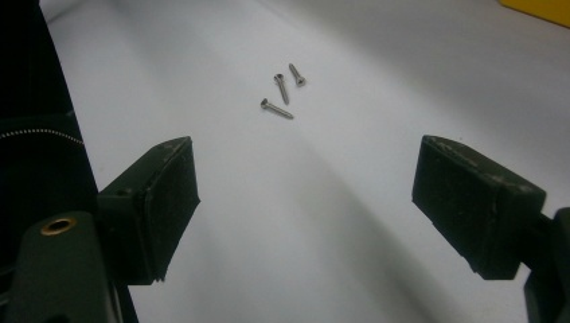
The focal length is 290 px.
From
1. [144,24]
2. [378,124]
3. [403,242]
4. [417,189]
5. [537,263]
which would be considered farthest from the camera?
[144,24]

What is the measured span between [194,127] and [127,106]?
0.254ft

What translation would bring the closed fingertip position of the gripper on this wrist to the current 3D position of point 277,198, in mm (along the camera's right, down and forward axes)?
(-13, 14, 50)

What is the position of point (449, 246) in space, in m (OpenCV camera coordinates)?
(0.073, 0.038, 0.128)

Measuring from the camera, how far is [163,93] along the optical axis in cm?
23.7

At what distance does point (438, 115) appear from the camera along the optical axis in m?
0.162

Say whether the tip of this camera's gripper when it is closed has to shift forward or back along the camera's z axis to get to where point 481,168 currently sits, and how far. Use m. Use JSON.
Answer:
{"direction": "back", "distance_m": 0.037}

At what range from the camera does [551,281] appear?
0.200ft

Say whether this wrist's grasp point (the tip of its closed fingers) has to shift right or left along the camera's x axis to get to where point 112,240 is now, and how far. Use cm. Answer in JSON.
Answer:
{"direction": "left", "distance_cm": 4.8}

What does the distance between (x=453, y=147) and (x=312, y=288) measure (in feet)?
0.285

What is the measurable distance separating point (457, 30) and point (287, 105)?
0.122 metres

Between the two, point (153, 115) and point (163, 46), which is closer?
point (153, 115)

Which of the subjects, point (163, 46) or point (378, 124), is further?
point (163, 46)

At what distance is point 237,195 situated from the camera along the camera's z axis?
17.0 centimetres

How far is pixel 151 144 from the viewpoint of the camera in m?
0.212

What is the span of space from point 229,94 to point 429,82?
0.134 metres

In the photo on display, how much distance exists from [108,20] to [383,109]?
1.079 feet

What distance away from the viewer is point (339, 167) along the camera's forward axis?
0.530 feet

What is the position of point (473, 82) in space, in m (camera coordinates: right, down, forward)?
(0.109, -0.045, 0.167)

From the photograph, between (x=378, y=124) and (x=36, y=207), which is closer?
(x=378, y=124)

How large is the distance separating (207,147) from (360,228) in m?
0.111

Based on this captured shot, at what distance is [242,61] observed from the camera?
230 mm

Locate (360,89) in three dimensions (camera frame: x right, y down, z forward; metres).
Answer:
(0.049, -0.046, 0.186)

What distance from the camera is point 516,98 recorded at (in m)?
0.155

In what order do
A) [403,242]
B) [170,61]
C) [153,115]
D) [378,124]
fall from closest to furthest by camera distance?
[403,242]
[378,124]
[153,115]
[170,61]

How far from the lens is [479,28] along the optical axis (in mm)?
186

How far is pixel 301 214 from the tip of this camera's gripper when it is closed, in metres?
0.047
